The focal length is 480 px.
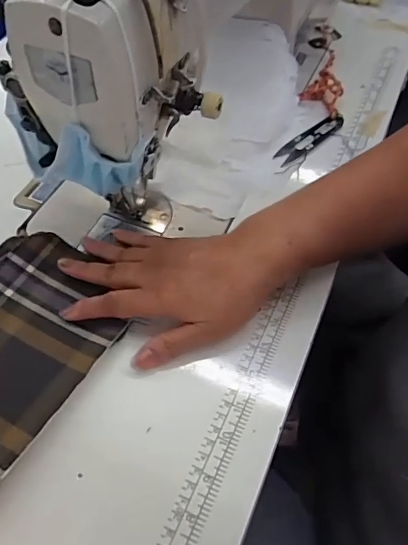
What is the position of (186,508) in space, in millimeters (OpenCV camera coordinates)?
(-11, 150, 318)

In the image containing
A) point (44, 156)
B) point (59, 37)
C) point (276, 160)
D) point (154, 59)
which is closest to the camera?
point (59, 37)

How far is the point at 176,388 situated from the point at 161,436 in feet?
0.116

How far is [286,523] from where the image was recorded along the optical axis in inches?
16.23

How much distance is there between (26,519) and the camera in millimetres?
320

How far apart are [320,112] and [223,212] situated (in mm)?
193

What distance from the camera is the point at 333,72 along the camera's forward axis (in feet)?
1.900

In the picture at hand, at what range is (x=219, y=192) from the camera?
47.9 centimetres

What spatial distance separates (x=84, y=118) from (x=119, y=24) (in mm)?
68

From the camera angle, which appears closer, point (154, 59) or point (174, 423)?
point (154, 59)

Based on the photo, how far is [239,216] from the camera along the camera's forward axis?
46.5 cm

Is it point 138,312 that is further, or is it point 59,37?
point 138,312

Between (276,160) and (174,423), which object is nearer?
(174,423)

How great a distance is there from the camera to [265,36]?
0.529m

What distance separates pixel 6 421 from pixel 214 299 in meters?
0.168

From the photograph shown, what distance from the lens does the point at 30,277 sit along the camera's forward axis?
0.419 m

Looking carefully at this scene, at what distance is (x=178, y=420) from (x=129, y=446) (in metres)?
0.037

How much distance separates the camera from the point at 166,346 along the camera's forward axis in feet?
1.205

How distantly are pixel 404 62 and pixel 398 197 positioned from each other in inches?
13.35

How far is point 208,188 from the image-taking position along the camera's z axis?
1.579 ft

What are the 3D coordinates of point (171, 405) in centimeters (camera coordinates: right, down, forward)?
(-2.3, 9.6, 35.6)

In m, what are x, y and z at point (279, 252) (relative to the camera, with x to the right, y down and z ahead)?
(0.057, -0.015, 0.366)

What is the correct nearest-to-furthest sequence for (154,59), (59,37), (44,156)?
(59,37) → (154,59) → (44,156)
